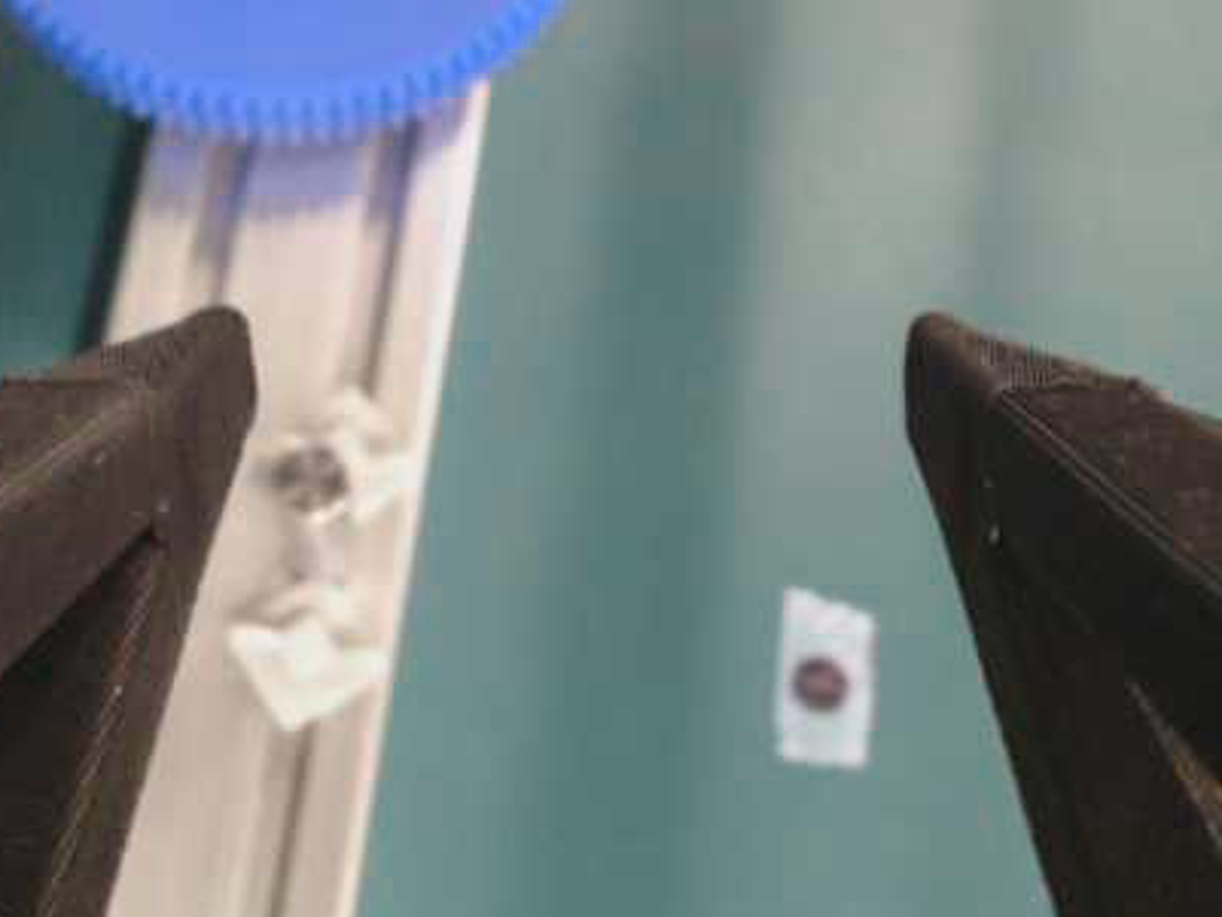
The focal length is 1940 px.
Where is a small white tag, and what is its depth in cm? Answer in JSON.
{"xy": [824, 696], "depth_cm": 35.4}
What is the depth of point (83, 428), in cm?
12.8
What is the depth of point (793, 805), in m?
0.34
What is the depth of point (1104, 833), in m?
0.13
